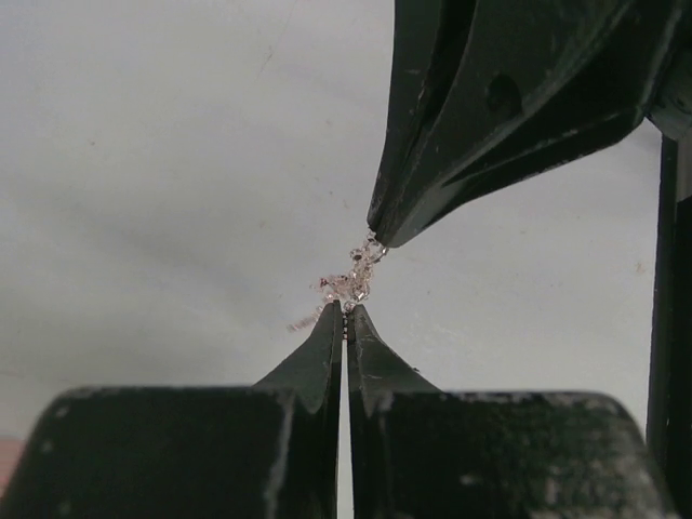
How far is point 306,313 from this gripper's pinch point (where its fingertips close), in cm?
14.5

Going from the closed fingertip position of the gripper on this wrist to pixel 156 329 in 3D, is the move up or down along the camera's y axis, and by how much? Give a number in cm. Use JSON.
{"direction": "down", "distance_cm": 2.4}

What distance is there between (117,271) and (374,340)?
223 mm

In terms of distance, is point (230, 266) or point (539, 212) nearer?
point (230, 266)

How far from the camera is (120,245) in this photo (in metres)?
0.275

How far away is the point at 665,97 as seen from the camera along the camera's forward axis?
0.096m

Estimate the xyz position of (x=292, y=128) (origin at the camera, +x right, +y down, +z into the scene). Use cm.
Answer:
(-4.6, -10.7, 33.6)

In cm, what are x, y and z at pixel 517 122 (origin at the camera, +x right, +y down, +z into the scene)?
(3.2, -2.6, 7.9)

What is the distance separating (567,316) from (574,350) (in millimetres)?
28

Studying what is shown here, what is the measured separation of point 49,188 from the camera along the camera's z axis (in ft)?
0.903

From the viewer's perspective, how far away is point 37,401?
0.237 meters

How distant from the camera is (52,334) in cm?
24.9

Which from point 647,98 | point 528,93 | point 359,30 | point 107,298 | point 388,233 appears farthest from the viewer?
point 359,30

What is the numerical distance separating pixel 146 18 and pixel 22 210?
18.1 cm

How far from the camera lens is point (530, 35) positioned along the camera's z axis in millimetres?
63

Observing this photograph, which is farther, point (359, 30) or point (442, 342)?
point (359, 30)

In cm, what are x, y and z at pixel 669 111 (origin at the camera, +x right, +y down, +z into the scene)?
(7.6, -3.6, 9.9)

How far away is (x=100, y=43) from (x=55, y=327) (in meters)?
0.216

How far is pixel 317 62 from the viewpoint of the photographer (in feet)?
1.192

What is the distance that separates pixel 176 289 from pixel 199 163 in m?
0.095

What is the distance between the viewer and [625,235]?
39.0 cm

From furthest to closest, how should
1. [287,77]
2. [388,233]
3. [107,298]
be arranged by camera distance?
[287,77] → [107,298] → [388,233]

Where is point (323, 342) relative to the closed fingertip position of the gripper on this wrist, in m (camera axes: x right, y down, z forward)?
(-0.005, 0.003, -0.040)

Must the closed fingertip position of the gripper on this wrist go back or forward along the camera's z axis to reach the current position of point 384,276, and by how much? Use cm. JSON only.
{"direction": "forward", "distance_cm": 16.5}

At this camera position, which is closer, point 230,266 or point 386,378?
point 386,378

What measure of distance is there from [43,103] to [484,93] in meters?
0.330

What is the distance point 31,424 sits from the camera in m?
0.233
